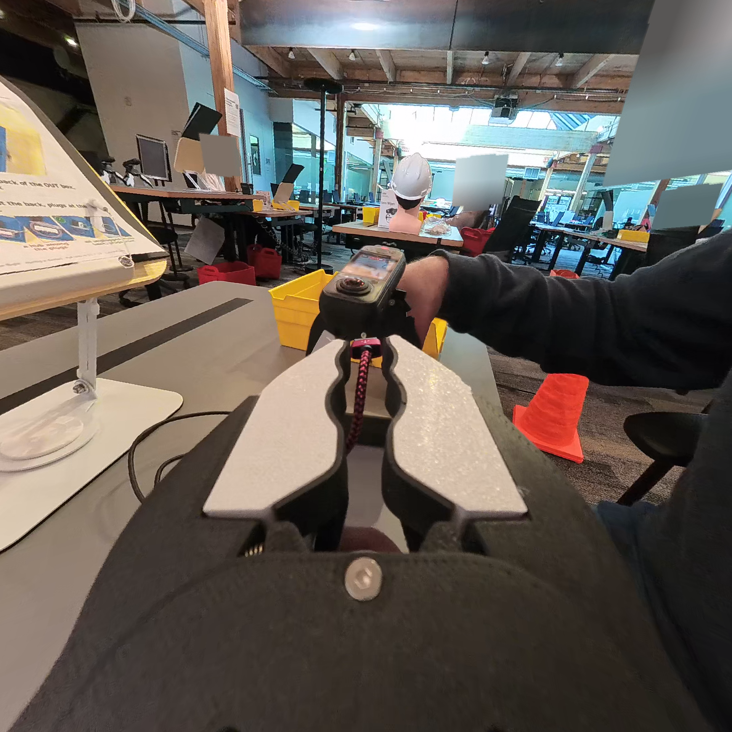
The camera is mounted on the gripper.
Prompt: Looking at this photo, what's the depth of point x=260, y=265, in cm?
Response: 345 cm.

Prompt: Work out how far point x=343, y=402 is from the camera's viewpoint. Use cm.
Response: 11 cm.

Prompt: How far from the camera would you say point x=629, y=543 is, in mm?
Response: 282 mm.

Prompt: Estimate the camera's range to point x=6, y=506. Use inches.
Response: 10 in.

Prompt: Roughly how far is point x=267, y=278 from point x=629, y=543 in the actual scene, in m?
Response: 3.79 m.

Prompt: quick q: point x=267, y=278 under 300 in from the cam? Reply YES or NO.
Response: YES.

